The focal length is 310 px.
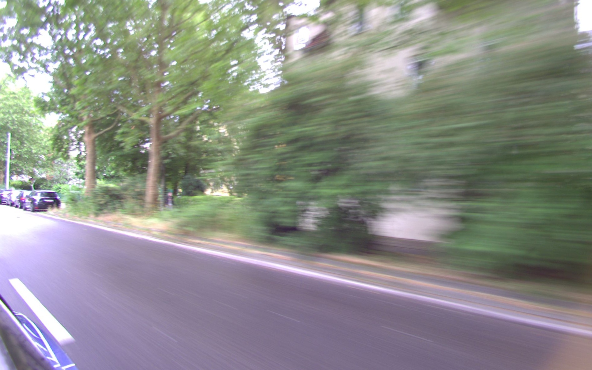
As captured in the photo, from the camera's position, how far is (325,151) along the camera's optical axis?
533cm

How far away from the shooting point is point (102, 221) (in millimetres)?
12901

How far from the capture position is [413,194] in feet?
15.3

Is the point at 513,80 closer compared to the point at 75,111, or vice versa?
the point at 513,80

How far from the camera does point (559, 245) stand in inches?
143

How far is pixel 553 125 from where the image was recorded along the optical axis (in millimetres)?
3543

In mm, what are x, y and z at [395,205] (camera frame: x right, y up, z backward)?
(1464, -302, -4630)

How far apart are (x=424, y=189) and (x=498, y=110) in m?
1.32

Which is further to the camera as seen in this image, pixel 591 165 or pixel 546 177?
pixel 546 177

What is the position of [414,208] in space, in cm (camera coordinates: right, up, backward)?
(175, -34, -467)

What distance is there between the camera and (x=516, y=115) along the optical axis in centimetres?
372

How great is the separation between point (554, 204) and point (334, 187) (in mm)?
2793

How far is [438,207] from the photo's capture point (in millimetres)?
4253

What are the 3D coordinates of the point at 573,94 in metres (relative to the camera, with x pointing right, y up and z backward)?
(2.87, 0.91, -3.28)

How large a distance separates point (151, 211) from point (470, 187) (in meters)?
11.9

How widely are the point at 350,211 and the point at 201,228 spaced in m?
4.73

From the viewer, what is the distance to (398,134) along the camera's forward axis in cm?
486

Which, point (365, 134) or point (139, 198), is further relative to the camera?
point (139, 198)

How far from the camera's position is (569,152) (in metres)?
3.53

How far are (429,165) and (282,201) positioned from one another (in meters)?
2.88

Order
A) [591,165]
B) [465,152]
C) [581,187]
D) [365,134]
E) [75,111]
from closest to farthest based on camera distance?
[591,165] < [581,187] < [465,152] < [365,134] < [75,111]

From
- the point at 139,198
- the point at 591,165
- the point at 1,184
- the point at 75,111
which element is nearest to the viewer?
the point at 591,165

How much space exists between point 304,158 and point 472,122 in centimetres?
263
